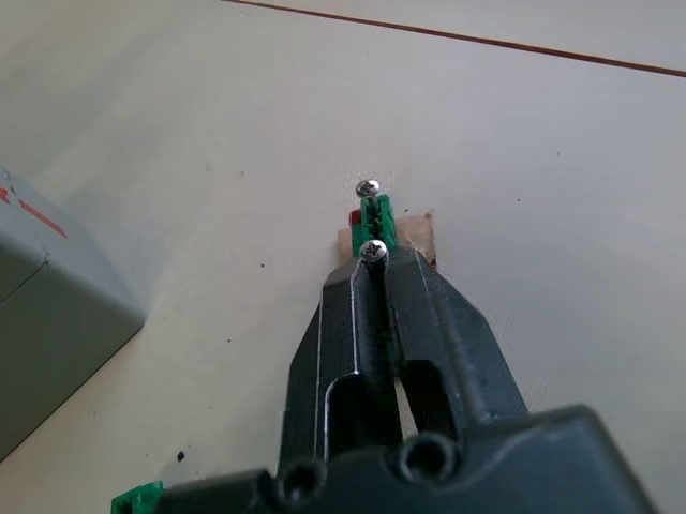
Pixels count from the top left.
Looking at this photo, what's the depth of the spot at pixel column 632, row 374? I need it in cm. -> 9.1 centimetres
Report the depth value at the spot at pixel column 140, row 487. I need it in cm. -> 9.8 centimetres
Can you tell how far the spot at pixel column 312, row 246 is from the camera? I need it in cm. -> 13.2 centimetres
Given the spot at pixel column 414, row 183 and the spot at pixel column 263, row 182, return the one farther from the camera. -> The spot at pixel column 263, row 182
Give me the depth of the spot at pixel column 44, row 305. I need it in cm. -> 10.8 centimetres
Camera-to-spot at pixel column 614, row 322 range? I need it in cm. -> 9.7 centimetres
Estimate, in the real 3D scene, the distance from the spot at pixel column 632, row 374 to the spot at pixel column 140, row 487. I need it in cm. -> 11.5 centimetres
